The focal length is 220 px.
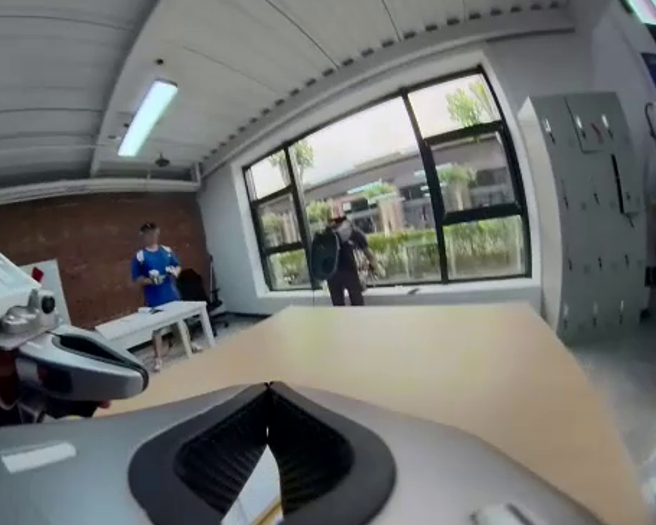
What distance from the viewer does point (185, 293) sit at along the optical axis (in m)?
2.82

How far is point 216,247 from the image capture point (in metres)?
3.39

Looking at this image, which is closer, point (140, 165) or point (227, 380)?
point (227, 380)

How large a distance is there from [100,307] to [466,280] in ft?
14.42

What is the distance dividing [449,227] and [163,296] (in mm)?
2990

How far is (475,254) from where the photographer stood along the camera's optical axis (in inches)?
83.73

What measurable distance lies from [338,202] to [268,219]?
1.13m

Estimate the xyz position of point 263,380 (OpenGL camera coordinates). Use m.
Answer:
(-0.143, -0.278, -0.451)

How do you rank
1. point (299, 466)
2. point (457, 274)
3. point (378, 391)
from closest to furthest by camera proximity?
1. point (299, 466)
2. point (378, 391)
3. point (457, 274)

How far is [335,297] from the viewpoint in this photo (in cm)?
212.8

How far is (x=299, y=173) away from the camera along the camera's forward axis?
9.265 feet

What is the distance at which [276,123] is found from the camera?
7.760ft

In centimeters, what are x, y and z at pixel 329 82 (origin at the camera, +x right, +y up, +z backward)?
(10.8, 187.1, -197.3)

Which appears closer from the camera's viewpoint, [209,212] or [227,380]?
[227,380]

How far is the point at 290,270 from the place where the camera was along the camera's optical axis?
10.412 feet

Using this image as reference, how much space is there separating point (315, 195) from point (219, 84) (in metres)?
1.68

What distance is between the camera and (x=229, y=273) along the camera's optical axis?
3.35 m
